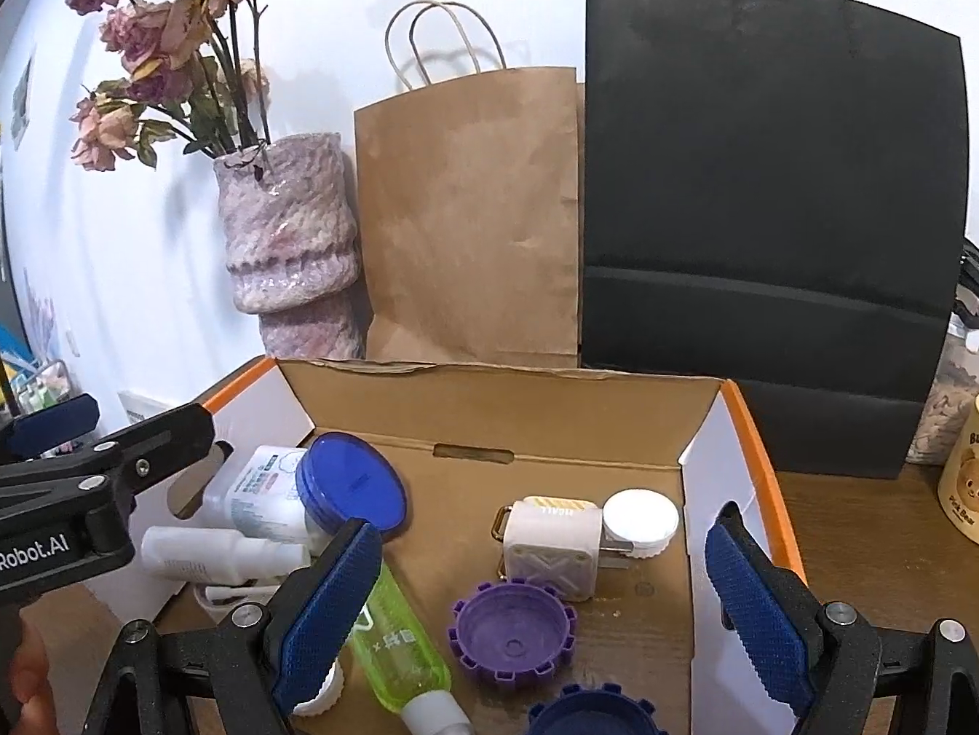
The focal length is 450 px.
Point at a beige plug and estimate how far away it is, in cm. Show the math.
Pixel: (552, 543)
Edges: (502, 543), (599, 553)
Apparent span = √((599 - 502)² + (553 - 543)²) = 98 px
True span ≈ 4.2 cm
Distance from the camera = focal length × true span / apparent span = 450 × 4.2 / 98 = 19.3 cm
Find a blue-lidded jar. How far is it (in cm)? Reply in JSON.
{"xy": [348, 485], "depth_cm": 21.6}
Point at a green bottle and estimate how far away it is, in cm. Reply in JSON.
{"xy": [399, 653], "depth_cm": 14.4}
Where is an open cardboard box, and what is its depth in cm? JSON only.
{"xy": [741, 456], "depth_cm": 19.9}
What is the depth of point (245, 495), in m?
0.200
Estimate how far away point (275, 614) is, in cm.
6.6
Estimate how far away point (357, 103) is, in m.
0.335
